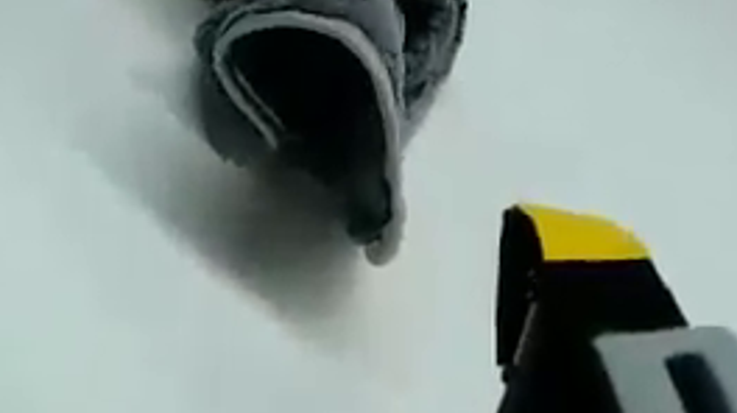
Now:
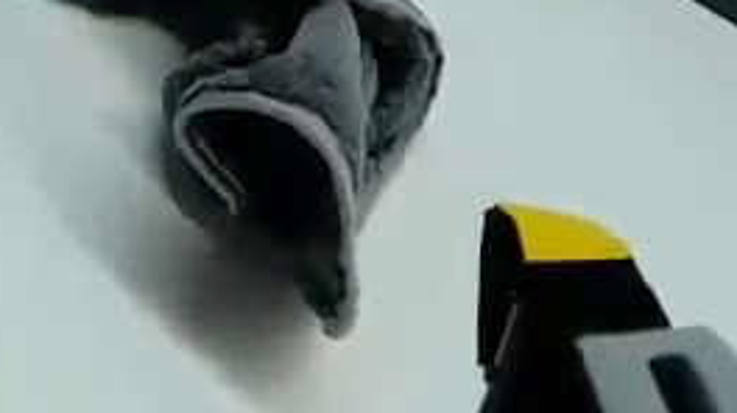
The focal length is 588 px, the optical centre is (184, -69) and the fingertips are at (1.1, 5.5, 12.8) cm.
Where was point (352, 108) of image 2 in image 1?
[389, 26]
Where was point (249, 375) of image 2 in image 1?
[293, 308]
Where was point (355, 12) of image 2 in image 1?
out of view
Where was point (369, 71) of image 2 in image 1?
[398, 14]
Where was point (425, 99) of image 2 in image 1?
[451, 44]
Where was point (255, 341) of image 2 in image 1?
[298, 276]
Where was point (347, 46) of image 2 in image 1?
out of view
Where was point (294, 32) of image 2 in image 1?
out of view
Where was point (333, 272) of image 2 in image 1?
[379, 191]
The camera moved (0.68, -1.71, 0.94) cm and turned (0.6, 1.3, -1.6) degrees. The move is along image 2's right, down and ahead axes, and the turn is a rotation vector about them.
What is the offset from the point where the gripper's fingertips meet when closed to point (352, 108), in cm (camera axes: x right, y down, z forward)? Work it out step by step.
In image 1: (389, 26)
Lens distortion: too large to triangulate
Estimated depth ≈ 14.8 cm
Right of the camera ≈ 4.5 cm
Down from the camera ≈ 4.8 cm
From the fingertips = (right, down, depth) − fingertips = (4.5, 4.8, 14.8) − (1.1, 5.5, 12.8) = (3.4, -0.7, 2.0) cm
Between the fingers? no
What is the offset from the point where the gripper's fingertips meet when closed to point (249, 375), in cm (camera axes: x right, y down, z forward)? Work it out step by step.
In image 1: (293, 308)
Lens distortion: too large to triangulate
Estimated depth ≈ 14.4 cm
Right of the camera ≈ 2.0 cm
Down from the camera ≈ 13.8 cm
From the fingertips = (right, down, depth) − fingertips = (2.0, 13.8, 14.4) − (1.1, 5.5, 12.8) = (0.9, 8.3, 1.6) cm
Between the fingers? no
